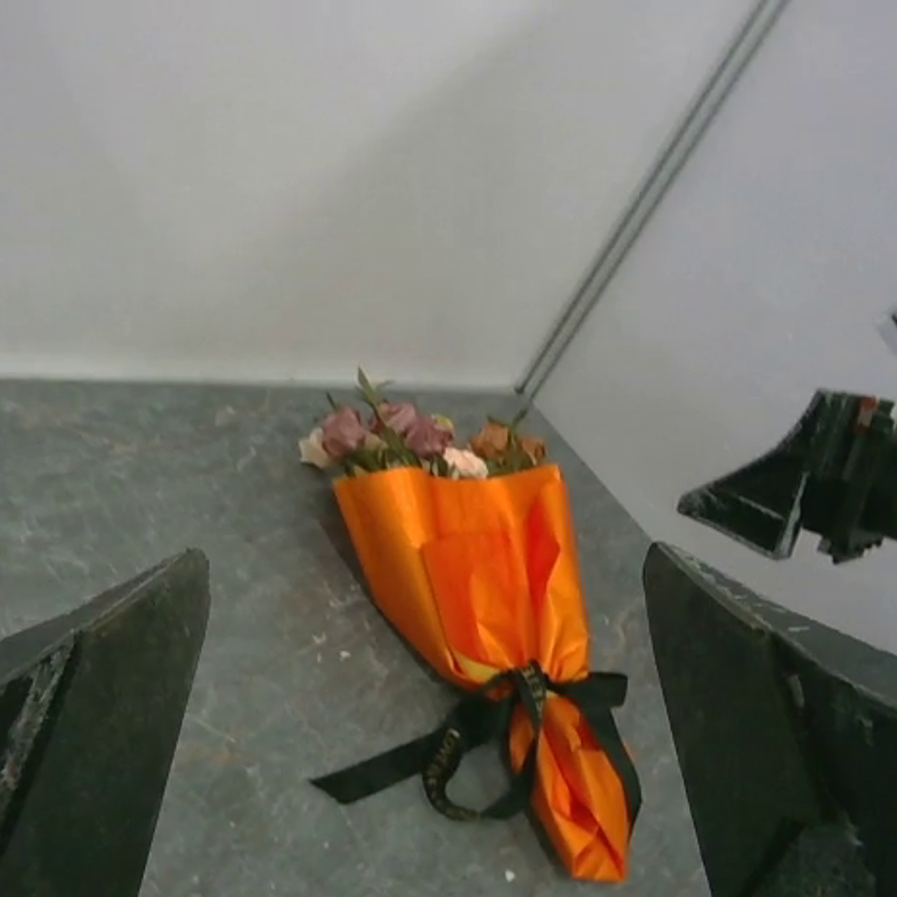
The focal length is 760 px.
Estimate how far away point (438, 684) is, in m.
0.635
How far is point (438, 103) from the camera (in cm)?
75.6
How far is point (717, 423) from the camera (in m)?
0.941
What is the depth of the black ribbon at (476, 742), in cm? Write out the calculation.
Actual size ≈ 9.3 cm
Edges: (476, 818), (477, 690)
Size in pixels = √((477 − 476)² + (818 − 690)²) = 128 px
Depth = focal length × actual size ÷ size in pixels = 760 × 9.3 ÷ 128 = 55.2 cm
